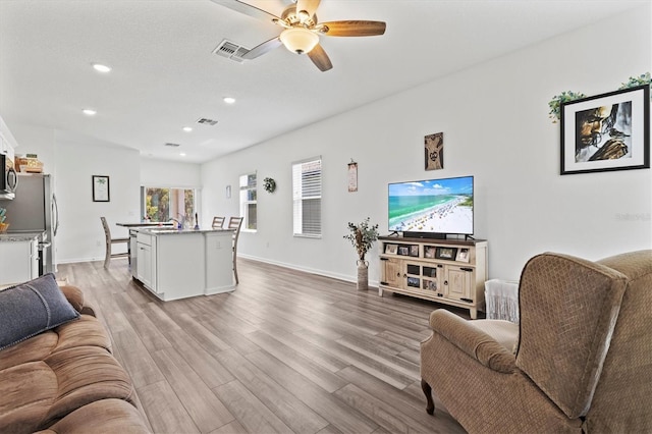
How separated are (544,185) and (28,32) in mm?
5170

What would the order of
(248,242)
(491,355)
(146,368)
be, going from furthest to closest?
(248,242) → (146,368) → (491,355)

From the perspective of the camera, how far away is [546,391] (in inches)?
42.5

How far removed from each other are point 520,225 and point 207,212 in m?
8.86

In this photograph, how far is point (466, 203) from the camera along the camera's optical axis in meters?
3.57

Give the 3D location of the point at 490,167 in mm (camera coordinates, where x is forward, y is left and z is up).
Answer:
(3617, -1872, 562)

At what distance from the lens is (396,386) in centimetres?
209

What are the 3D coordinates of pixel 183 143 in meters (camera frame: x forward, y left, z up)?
(7.51, 3.36, 1.75)

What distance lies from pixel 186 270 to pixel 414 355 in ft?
10.5

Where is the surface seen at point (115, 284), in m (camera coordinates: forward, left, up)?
(5.10, 3.37, -1.09)

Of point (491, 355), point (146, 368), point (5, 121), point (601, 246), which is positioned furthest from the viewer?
point (5, 121)

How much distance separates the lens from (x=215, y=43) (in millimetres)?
3186

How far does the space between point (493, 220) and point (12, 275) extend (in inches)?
214

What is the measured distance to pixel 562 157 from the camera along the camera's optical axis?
10.1 ft

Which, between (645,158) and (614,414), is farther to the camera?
(645,158)

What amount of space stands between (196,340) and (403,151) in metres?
3.47

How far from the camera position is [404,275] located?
405 cm

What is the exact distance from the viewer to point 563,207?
122 inches

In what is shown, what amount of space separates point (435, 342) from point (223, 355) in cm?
174

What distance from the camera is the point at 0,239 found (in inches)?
136

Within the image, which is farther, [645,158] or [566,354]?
[645,158]

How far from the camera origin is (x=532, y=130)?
3.29 meters

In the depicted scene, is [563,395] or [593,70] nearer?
[563,395]
